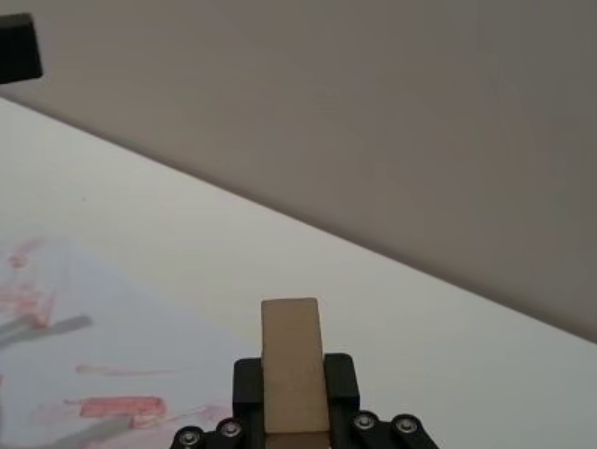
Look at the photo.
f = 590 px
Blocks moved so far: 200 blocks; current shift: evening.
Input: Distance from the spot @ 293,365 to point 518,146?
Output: 27.3 cm
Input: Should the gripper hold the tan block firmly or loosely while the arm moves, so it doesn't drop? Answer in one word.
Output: Firmly
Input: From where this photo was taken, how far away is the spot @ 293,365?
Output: 16.3 cm
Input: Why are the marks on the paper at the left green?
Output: The marks on that paper are red, not green.
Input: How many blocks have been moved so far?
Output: 200 blocks
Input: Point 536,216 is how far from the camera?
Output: 38.7 cm
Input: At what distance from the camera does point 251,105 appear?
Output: 47.5 cm
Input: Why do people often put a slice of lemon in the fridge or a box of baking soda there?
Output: They do it to help reduce unpleasant smells inside the fridge.
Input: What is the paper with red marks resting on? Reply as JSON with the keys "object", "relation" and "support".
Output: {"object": "paper with red marks", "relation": "on", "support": "white surface"}
